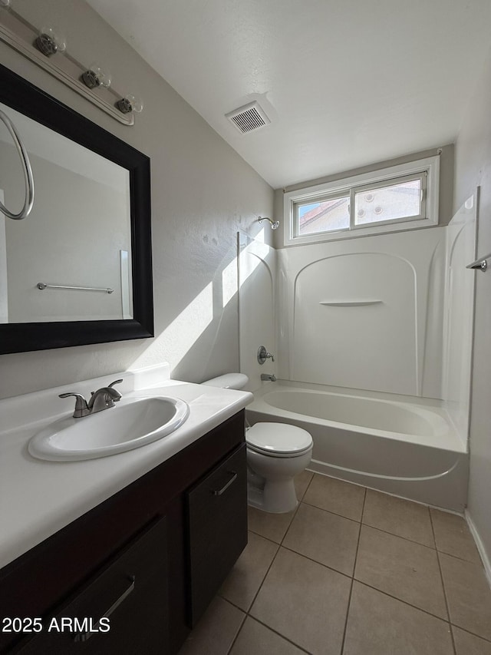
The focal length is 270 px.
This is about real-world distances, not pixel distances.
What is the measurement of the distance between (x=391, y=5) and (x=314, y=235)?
1617mm

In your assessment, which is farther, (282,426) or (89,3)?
(282,426)

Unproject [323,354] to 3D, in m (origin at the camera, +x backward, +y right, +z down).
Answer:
(-2.66, 0.78, 0.27)

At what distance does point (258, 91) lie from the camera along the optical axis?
1584 mm

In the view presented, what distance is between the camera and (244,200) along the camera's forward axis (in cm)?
226

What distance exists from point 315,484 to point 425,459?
714 millimetres

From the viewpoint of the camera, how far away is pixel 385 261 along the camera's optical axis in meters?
2.37

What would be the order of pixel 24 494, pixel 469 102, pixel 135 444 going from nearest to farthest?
pixel 24 494, pixel 135 444, pixel 469 102

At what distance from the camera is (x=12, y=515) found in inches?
19.0

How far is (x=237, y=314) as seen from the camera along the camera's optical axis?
2.18 m

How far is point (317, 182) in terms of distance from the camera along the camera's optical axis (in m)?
2.63

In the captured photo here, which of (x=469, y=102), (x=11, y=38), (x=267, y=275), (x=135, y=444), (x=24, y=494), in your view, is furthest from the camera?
(x=267, y=275)

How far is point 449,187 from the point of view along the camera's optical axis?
2129 mm

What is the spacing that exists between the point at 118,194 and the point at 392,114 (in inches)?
72.6

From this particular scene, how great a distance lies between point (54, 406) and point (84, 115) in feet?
3.83

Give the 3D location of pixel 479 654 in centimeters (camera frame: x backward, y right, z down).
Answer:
(-93, 82, 114)

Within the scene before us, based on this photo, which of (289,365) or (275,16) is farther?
(289,365)

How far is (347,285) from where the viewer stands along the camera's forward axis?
8.30 feet

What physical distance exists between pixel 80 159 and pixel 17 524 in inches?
48.5

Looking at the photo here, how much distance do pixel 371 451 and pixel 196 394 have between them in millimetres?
1330

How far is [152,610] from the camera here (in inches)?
28.3

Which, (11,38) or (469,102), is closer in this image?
(11,38)

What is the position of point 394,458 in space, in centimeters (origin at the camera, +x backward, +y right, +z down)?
(-173, 97, 85)
